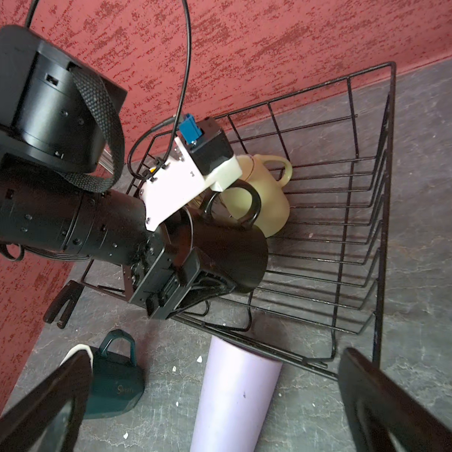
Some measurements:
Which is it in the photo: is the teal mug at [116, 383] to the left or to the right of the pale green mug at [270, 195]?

left

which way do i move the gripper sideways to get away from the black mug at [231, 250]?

left

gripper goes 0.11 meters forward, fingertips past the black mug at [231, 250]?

no

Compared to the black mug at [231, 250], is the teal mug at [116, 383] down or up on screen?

down

